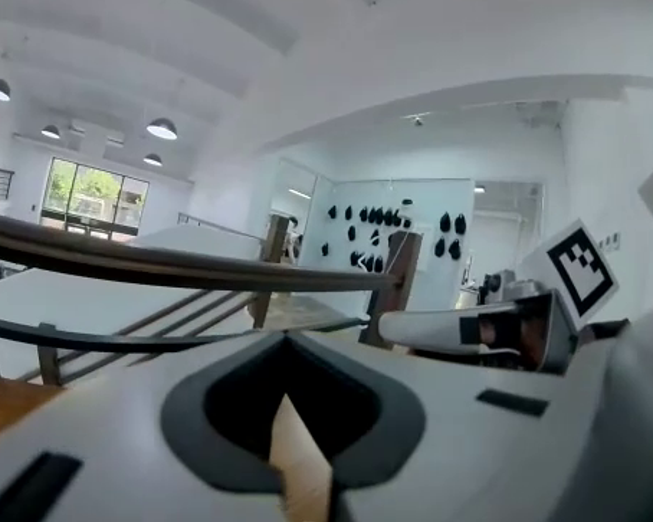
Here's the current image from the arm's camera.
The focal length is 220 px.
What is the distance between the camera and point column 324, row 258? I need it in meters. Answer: 4.4
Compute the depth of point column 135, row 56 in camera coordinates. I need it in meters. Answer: 1.7
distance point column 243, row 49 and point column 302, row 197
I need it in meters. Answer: 2.8
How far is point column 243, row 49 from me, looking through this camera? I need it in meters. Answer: 2.1
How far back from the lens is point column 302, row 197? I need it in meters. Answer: 4.1
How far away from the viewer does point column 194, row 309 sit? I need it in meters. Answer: 1.9
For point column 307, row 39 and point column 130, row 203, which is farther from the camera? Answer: point column 130, row 203
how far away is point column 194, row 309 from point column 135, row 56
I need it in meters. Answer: 4.1
